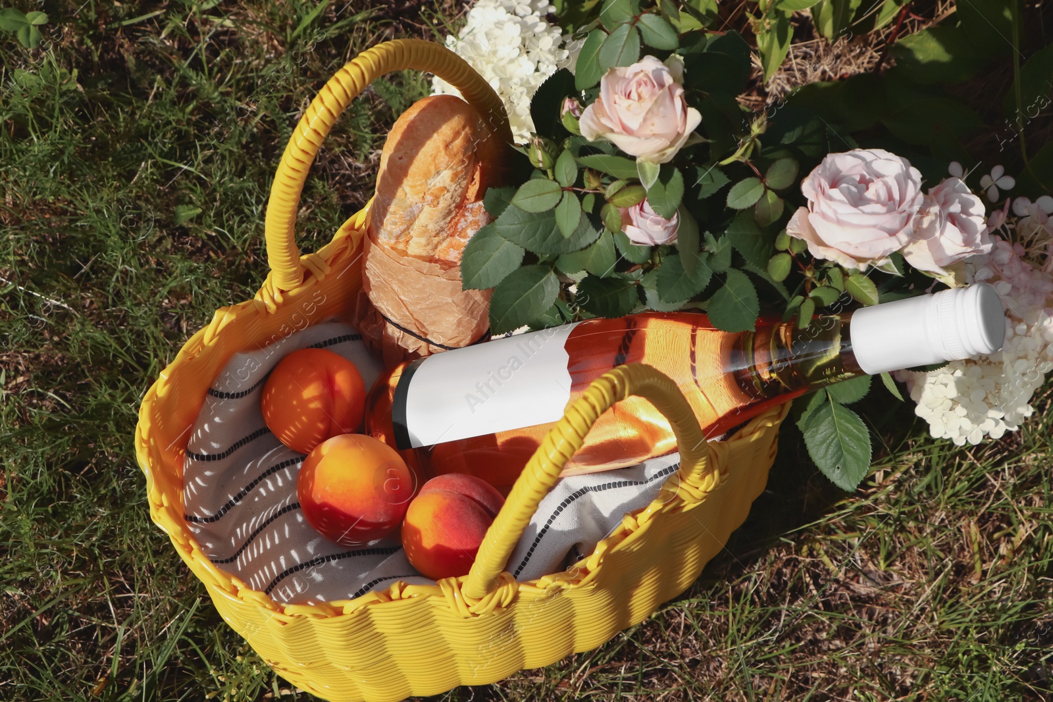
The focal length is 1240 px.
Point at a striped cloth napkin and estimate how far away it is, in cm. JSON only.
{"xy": [322, 566], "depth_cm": 62.0}
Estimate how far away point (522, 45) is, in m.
0.668
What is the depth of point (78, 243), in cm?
81.0
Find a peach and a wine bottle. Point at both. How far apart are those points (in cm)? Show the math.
Peach: pixel (354, 489), depth: about 60.3 cm
Wine bottle: pixel (688, 347), depth: about 62.1 cm
Gap across the image: about 17.8 cm
Depth gap = 62.1 - 60.3 = 1.8 cm
Distance = sqrt(gap across the image^2 + depth gap^2) = sqrt(17.8^2 + 1.8^2) = 17.9 cm
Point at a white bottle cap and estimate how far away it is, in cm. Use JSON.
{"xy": [928, 328], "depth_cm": 50.1}
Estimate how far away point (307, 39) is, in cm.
84.3
